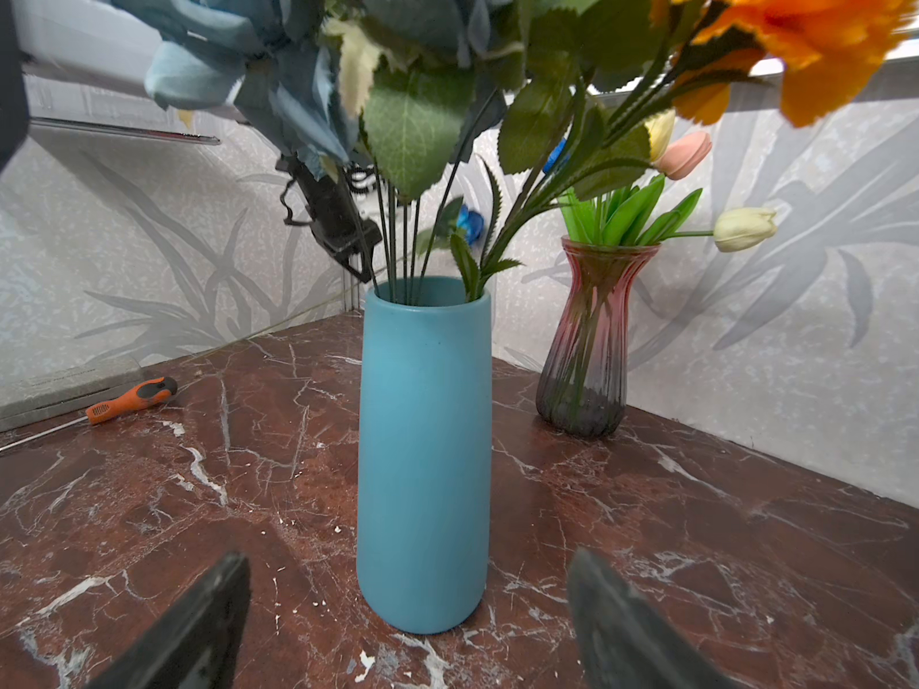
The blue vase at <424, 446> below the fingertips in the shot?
No.
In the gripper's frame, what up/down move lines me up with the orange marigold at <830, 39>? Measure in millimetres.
108 mm up.
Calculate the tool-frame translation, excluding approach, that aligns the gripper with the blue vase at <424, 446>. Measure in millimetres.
13 mm right / 57 mm down.
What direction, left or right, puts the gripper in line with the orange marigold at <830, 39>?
Right.
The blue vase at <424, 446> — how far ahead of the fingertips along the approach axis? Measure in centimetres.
11 cm.
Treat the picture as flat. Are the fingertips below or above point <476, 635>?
Above.
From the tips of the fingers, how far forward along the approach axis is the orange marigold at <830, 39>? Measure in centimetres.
5 cm.
